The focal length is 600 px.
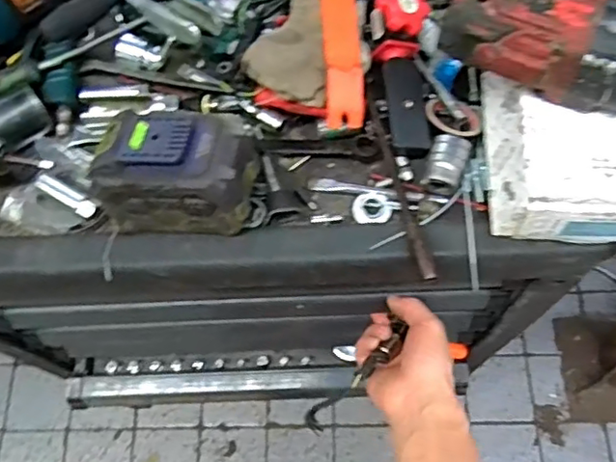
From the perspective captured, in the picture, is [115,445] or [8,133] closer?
[8,133]

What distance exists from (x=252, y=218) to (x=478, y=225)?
19.9 centimetres

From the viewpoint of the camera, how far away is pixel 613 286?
1492 millimetres

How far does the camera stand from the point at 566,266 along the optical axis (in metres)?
0.53

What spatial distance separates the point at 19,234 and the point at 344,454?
3.311 feet

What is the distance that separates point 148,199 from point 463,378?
1.852 ft

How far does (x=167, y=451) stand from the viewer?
4.510 feet

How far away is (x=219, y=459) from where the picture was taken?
136.3 centimetres

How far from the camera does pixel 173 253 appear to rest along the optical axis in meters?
0.51

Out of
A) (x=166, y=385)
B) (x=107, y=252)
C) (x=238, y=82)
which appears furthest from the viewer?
(x=166, y=385)

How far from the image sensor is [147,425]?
1398mm

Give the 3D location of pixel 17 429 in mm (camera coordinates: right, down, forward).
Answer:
(-683, 468, 1417)

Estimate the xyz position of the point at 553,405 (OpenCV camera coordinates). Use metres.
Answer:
(0.570, 0.405, 1.378)

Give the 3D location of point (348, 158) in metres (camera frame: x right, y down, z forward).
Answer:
(0.037, -0.068, 0.558)

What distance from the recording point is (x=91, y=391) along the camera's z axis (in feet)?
2.75

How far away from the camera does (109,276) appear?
503 mm

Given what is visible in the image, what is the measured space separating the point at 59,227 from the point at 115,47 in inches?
7.29

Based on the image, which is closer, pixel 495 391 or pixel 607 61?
pixel 607 61

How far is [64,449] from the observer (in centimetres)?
139.2

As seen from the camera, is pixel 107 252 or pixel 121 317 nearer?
pixel 107 252

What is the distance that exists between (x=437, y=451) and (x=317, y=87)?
1.063ft

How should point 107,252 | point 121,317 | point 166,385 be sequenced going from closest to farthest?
1. point 107,252
2. point 121,317
3. point 166,385

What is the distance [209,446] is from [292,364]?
62.1cm
